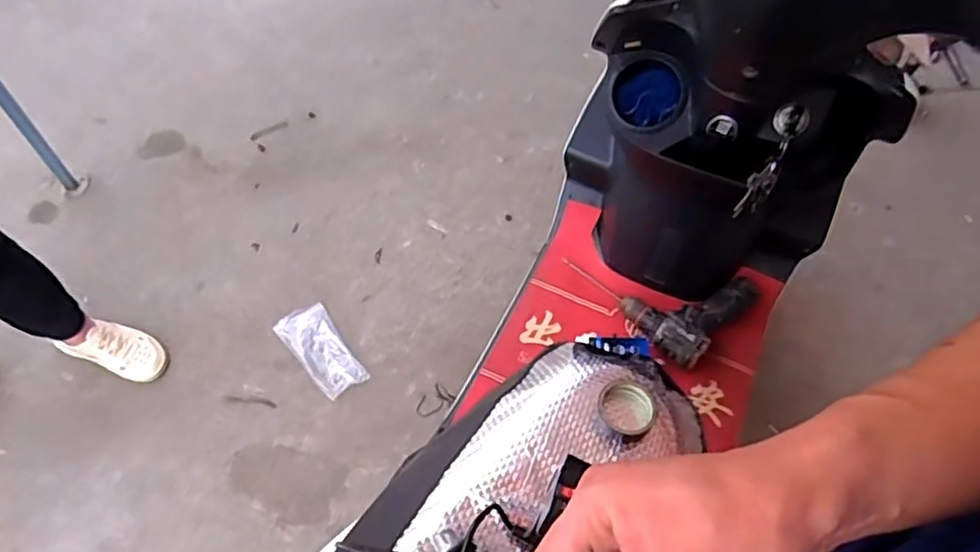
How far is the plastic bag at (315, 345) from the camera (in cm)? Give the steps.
Opposite edges: (292, 312), (345, 391)
Physical span: about 20.7 cm
Span in the image = sqrt((345 - 292)^2 + (391 - 312)^2) = 95 px
Focal length: about 640 px
Distance from the camera = focal length * physical span / span in the image = 640 * 20.7 / 95 = 139.5 cm
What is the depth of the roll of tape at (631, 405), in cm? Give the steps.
Opposite edges: (598, 410), (657, 410)
Physical span: about 5.0 cm
Span in the image = 657 - 598 = 59 px
Distance from the camera = focal length * physical span / span in the image = 640 * 5.0 / 59 = 54.2 cm
